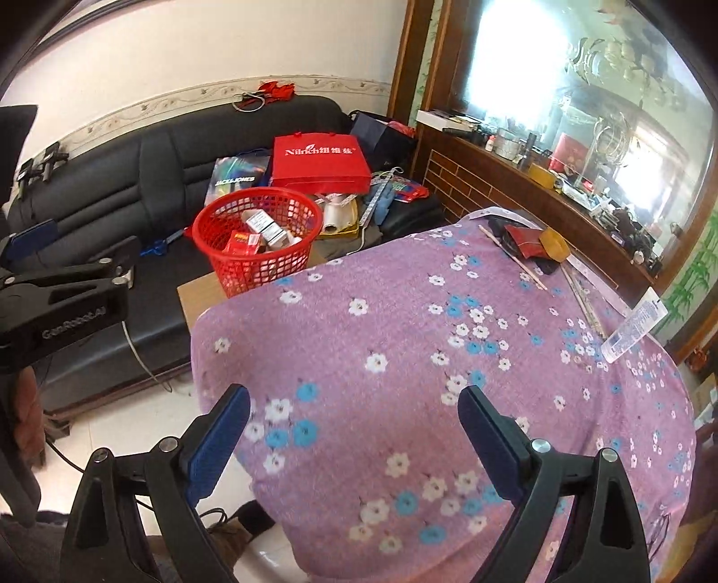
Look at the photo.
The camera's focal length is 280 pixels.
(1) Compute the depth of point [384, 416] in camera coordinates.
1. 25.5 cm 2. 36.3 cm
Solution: 1
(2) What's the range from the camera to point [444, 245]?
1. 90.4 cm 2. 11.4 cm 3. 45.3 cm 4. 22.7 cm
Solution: 3
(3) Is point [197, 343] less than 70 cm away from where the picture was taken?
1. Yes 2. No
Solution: 1
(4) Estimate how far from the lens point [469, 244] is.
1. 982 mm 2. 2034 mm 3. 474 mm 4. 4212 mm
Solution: 3
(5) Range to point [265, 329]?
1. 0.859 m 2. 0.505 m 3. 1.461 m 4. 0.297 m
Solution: 4
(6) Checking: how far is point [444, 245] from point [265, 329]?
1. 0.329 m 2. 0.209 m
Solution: 1
